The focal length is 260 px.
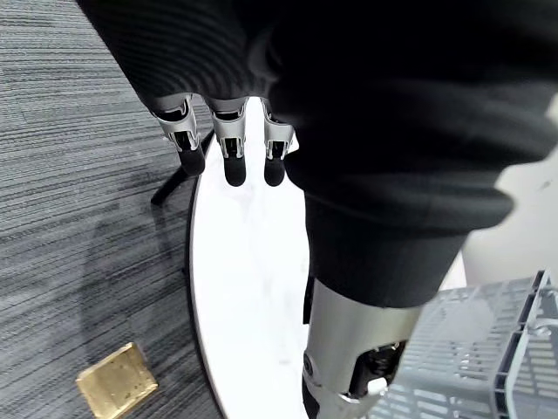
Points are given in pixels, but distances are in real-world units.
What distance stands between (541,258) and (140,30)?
3.166ft

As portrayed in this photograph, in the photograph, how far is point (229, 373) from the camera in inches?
10.11

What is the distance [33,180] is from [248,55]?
0.68m

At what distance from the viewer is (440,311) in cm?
41.7

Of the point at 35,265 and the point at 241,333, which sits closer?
the point at 241,333

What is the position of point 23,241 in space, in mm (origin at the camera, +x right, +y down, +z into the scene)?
(-501, 44, 500)

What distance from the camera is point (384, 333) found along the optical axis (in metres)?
0.06

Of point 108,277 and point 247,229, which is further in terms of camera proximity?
point 108,277

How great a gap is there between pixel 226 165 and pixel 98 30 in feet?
0.39

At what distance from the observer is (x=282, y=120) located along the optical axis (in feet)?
0.23

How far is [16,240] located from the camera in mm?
495

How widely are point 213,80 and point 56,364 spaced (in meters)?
0.67

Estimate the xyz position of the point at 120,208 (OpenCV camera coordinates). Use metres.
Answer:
(-0.378, -0.023, 0.606)

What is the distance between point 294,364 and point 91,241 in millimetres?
507

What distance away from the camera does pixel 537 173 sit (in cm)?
64.0

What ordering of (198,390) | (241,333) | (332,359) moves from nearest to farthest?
1. (332,359)
2. (241,333)
3. (198,390)

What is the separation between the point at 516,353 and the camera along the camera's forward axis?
26.3 centimetres

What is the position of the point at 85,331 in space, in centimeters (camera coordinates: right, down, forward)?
(-40.2, 22.6, 52.9)

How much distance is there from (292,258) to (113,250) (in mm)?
458

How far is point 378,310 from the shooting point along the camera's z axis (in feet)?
0.20

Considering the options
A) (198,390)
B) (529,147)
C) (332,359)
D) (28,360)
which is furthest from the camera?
(198,390)

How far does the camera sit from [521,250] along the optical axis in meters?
0.72

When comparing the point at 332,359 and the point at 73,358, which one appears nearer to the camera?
the point at 332,359
